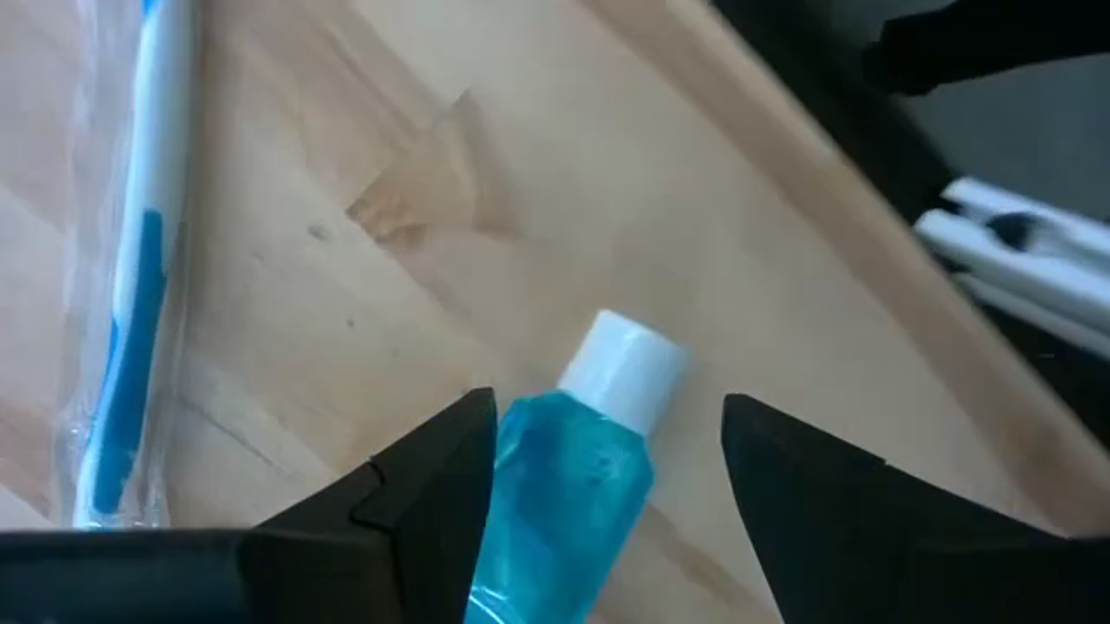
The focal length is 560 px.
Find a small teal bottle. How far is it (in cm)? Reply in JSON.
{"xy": [573, 468], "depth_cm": 11.9}
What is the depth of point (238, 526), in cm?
12.4
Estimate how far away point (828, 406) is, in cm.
14.3
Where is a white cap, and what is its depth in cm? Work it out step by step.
Pixel: (626, 370)
Endpoints: (580, 346), (670, 395)
Size in the image = sqrt((670 - 580)^2 + (395 - 346)^2) = 102 px
True size: about 2.4 cm
Depth = focal length * true size / size in the image = 560 * 2.4 / 102 = 13.2 cm
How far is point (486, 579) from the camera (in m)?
0.116
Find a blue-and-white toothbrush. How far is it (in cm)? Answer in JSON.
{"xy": [163, 63], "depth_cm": 10.8}
